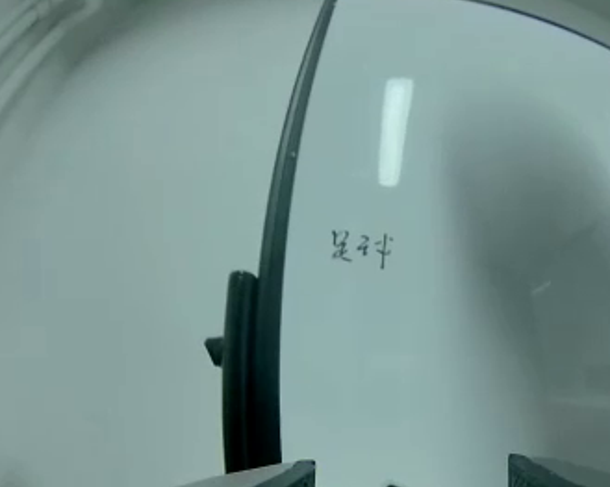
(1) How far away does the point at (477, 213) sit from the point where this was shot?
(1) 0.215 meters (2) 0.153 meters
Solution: 1
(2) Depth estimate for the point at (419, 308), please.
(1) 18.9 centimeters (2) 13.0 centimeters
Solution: 1
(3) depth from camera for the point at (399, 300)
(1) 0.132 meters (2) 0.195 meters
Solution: 2
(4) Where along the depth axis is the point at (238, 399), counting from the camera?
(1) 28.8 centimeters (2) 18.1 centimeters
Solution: 2
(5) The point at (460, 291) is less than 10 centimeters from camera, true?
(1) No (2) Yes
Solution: 1
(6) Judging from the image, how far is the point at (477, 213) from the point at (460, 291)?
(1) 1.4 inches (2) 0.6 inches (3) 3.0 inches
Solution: 3
